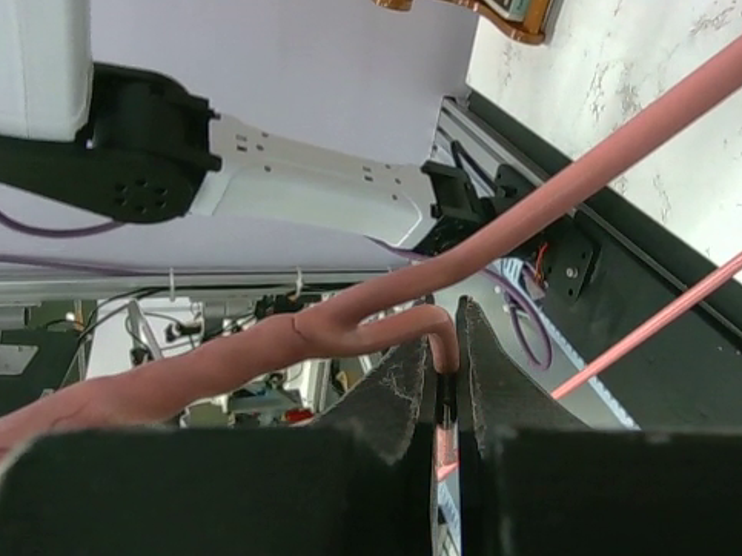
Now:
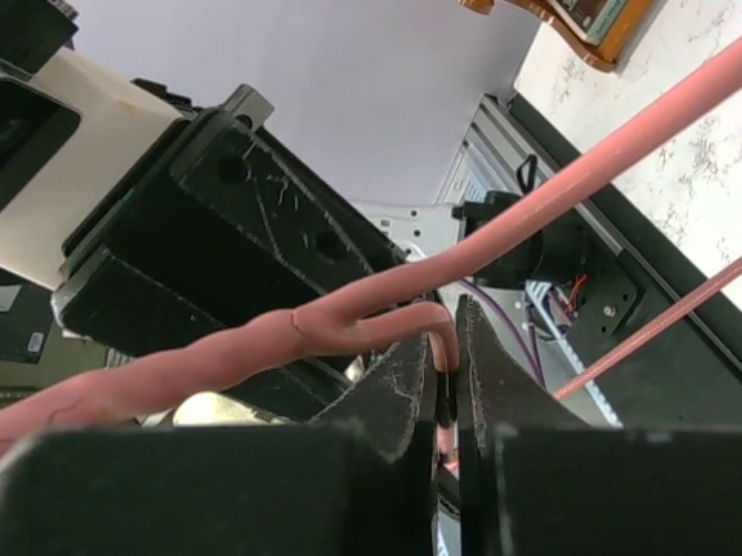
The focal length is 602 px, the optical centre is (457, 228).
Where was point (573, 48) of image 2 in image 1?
[501, 29]
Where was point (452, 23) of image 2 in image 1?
[396, 34]
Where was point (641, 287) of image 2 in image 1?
[597, 243]
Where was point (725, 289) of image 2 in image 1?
[668, 224]
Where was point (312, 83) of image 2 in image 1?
[273, 114]
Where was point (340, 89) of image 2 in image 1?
[301, 115]
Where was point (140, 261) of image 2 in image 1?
moved
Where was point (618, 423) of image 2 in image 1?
[598, 382]
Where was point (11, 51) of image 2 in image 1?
moved
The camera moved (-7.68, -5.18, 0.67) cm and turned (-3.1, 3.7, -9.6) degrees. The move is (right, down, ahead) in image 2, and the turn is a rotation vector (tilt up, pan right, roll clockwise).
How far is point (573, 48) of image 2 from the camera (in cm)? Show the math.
Match in image 1: (501, 29)
Lens distortion: small
With the camera's turn undone = (501, 29) rotated by (3.1, -3.7, 9.6) degrees = (498, 0)
Parallax in x = 498 - 573 = -75 px
Pixels from centre = 498 - 457 = 41 px
Depth = (focal length * move right - pixels from centre * move ahead) / parallax = (602 * (-7.68) - 41 * 0.67) / (-75) = (-4623.36 - 27.47) / (-75) = -4650.83 / (-75) = 62.0 cm
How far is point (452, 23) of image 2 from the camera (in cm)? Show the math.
Match in image 1: (396, 34)
Lens distortion: small
With the camera's turn undone = (396, 34) rotated by (3.1, -3.7, 9.6) degrees = (392, -15)
Parallax in x = 392 - 452 = -60 px
Pixels from centre = 392 - 457 = -65 px
Depth = (focal length * move right - pixels from centre * move ahead) / parallax = (602 * (-7.68) - (-65) * 0.67) / (-60) = (-4623.36 - (-43.55)) / (-60) = -4579.81 / (-60) = 76.3 cm
